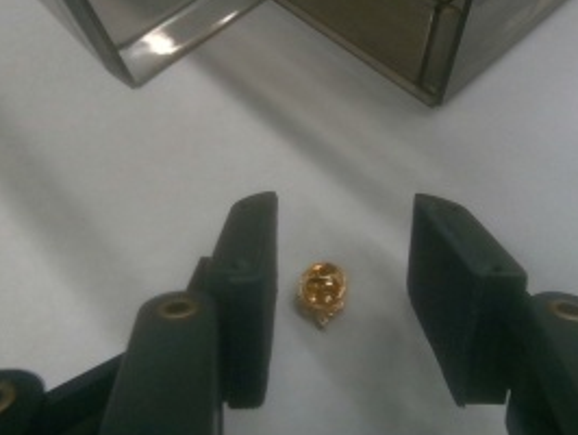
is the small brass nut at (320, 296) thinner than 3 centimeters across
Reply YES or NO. YES
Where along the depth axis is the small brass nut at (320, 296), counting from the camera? Roughly 0.108 meters.
